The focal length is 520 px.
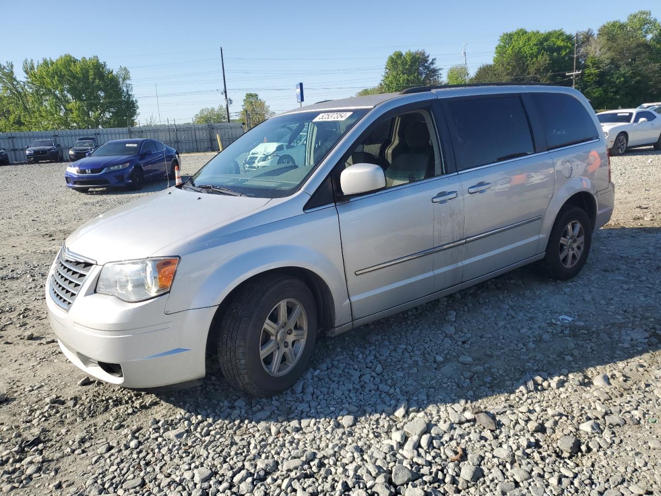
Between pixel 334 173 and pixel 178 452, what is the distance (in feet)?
6.62

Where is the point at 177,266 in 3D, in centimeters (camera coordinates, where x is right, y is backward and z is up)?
(-88, -301, -11)

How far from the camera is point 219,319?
3275 mm

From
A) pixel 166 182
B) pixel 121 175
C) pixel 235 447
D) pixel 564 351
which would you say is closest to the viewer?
pixel 235 447

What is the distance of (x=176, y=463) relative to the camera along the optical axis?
2.87m

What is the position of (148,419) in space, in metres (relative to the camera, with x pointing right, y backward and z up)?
(-1.14, -3.28, -1.08)

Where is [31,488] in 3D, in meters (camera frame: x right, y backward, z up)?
(-1.56, -2.73, -1.25)

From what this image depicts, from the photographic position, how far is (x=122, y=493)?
2658 millimetres

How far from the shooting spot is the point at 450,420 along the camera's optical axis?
314 cm

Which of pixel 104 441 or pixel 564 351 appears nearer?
pixel 104 441

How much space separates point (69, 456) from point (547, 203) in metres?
4.33

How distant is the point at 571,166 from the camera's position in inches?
202

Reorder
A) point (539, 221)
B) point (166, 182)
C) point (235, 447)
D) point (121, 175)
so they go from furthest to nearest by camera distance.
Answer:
point (166, 182) > point (121, 175) > point (539, 221) > point (235, 447)

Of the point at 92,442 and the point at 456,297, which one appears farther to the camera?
the point at 456,297

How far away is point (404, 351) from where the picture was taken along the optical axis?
13.2 feet

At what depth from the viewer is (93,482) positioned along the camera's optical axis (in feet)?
9.00

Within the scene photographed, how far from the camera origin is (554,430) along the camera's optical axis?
119 inches

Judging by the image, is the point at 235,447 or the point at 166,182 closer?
the point at 235,447

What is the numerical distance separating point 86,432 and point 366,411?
5.61ft

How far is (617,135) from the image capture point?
17312 mm

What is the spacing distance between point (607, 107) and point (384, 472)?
79.6m

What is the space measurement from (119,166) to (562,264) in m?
12.9

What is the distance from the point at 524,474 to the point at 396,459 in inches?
25.7
